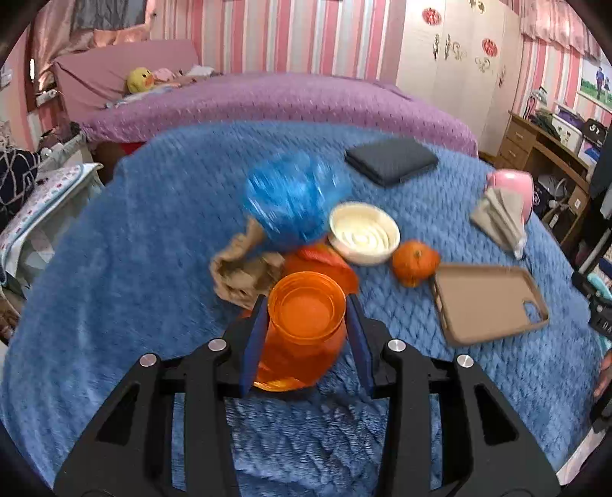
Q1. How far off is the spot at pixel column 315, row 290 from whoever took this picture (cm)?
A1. 12.4

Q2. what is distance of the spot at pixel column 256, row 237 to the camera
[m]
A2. 0.143

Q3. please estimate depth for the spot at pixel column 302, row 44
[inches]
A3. 77.5

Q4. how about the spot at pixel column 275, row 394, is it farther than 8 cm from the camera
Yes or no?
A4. Yes.

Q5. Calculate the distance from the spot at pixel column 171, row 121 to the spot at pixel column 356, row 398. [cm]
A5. 111.9

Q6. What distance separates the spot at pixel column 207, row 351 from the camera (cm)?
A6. 7.0

